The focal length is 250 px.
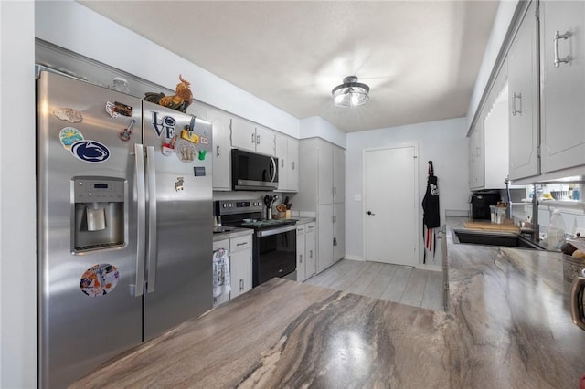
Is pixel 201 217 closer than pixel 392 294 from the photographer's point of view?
Yes

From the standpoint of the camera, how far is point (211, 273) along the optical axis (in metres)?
1.98

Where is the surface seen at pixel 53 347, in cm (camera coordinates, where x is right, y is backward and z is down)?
(-113, -120, 72)

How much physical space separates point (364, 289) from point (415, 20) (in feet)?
9.59

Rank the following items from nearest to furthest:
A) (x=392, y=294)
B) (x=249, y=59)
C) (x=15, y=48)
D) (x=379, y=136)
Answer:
(x=15, y=48) → (x=249, y=59) → (x=392, y=294) → (x=379, y=136)

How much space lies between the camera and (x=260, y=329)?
68cm

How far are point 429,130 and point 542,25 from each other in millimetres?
3400

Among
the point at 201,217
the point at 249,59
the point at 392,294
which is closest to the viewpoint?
the point at 201,217

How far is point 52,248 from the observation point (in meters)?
1.20

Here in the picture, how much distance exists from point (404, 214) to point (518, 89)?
321cm

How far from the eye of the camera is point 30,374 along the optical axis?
1187 millimetres

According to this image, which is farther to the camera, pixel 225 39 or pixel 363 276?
pixel 363 276

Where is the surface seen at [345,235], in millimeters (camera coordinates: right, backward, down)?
(1022, -4859, 777)

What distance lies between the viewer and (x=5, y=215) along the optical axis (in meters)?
1.12

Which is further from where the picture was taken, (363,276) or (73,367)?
(363,276)

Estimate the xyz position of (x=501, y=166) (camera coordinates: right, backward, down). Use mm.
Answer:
(1977, -2406, -264)

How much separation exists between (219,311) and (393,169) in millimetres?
4242

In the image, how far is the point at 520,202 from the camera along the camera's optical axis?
2.67 meters

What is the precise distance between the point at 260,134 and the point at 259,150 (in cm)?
21

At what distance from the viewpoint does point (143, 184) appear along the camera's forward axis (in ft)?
4.86

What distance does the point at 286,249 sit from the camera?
3.18 m

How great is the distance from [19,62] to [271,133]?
251cm

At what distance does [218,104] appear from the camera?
2658 mm
